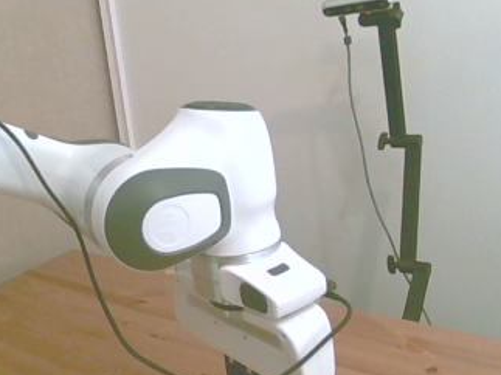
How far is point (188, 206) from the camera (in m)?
0.483
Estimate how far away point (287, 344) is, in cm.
52.0
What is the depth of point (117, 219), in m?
0.474
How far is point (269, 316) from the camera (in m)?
0.521
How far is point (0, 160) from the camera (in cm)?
53.1
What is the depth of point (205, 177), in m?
0.492
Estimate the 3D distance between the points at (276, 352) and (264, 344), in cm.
1.6
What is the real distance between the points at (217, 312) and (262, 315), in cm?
8.7
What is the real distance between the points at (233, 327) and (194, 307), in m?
0.062
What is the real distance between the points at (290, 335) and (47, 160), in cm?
26.3
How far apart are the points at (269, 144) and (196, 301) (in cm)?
19.7
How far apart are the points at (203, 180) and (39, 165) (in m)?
0.159
